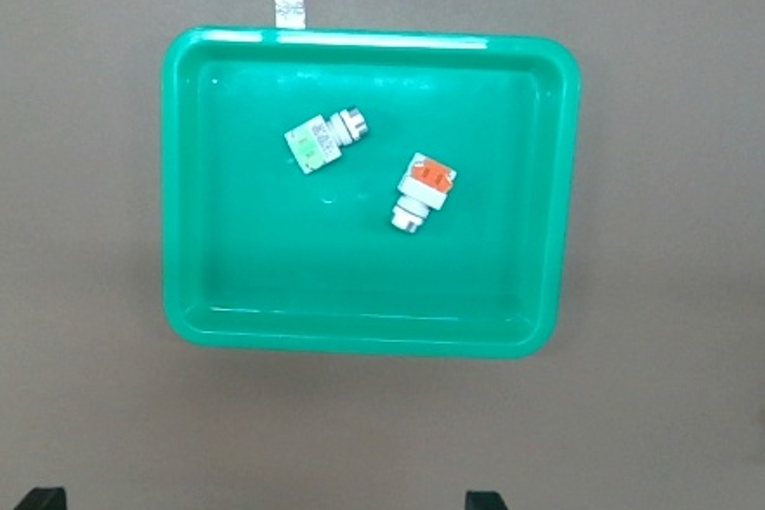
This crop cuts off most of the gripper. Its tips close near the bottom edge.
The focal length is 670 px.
Along where the gripper points, the separation between its tips and the green tray located at (283,259) is 42.7 cm.
From the wrist cam's viewpoint, getting the tool on the green tray located at (283,259) means going up.
